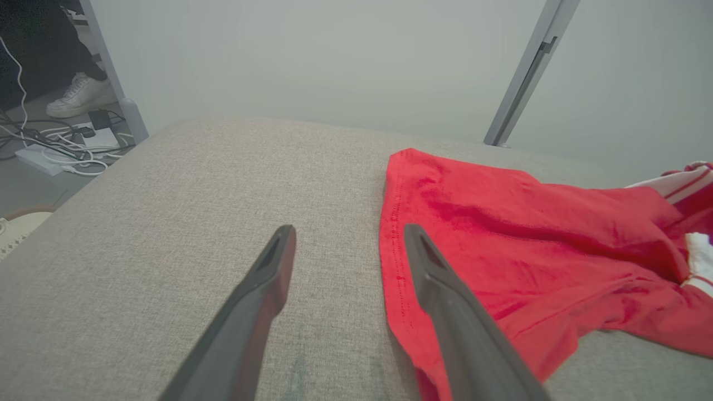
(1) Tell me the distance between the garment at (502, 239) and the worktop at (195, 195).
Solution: 29 cm
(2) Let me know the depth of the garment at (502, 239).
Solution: 24 cm
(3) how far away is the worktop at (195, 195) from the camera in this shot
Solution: 26 cm
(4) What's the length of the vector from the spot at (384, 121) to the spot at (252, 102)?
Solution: 33 cm
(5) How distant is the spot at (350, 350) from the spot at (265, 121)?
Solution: 36 cm
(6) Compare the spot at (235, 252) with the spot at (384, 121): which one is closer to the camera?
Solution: the spot at (235, 252)
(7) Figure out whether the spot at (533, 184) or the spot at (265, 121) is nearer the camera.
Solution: the spot at (533, 184)
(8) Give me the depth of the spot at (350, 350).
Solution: 17 cm
